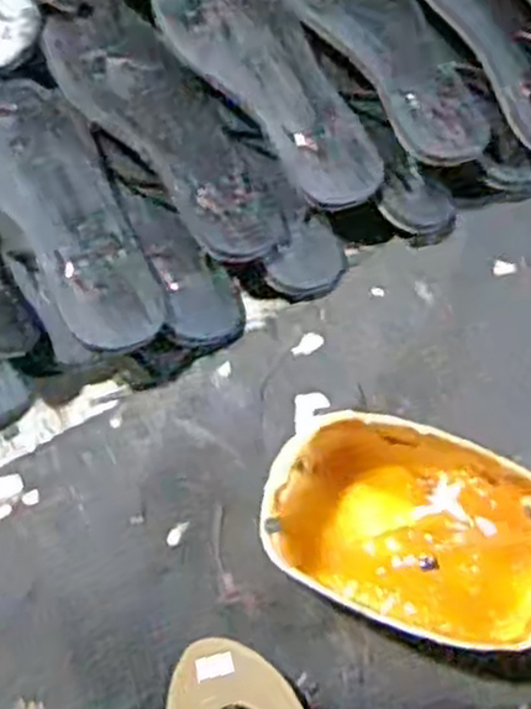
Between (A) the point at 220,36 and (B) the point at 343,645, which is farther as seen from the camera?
(A) the point at 220,36

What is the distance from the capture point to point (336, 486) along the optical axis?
2.201ft

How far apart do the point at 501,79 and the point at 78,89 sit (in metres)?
0.318

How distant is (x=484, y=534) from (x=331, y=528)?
0.108 meters

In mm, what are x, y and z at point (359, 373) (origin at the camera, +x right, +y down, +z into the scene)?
(73, 14, 709)

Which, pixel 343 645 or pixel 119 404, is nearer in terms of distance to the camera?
pixel 343 645

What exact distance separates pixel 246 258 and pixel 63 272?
0.430ft

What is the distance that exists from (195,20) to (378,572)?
435 mm

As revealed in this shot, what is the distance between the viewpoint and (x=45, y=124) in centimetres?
69.9

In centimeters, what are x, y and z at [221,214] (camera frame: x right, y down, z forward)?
(-3.2, -10.3, 68.2)

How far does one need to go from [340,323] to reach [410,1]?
0.256 metres

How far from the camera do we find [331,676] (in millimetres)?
646

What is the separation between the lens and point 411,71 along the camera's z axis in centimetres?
68.9

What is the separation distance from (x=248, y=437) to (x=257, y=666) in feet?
0.530

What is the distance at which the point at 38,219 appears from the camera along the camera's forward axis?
2.231ft

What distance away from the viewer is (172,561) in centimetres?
68.6

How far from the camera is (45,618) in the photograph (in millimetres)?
684

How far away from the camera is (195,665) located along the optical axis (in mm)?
646

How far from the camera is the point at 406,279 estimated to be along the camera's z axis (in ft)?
2.383

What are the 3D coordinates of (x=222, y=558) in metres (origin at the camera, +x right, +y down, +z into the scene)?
(-0.030, 0.148, 0.683)
